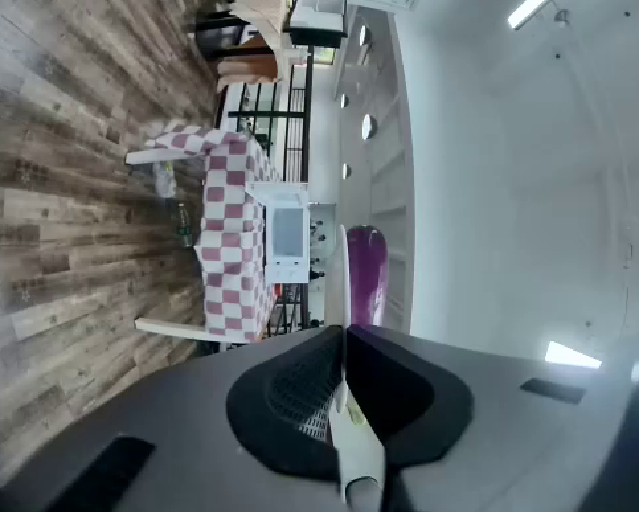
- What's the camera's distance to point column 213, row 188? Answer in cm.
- About 79.4 cm
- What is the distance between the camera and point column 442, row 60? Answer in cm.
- About 169.0 cm
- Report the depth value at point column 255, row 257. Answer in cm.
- About 95.4 cm
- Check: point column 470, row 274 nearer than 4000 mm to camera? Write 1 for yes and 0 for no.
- 1
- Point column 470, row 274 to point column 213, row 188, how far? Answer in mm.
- About 2704 mm
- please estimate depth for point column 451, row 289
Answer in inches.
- About 82.5 in
